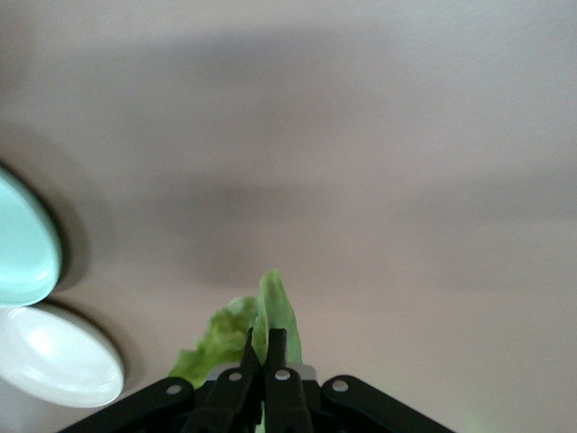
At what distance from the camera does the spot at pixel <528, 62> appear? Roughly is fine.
Approx. 22 cm.
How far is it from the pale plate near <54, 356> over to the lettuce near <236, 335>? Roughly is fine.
Approx. 44 cm.
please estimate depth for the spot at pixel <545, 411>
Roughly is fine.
Approx. 38 cm.
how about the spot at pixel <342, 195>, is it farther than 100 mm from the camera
Yes.
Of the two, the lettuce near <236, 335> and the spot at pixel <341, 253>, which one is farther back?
The spot at pixel <341, 253>.
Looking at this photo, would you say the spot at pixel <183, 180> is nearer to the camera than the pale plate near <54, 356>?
Yes.
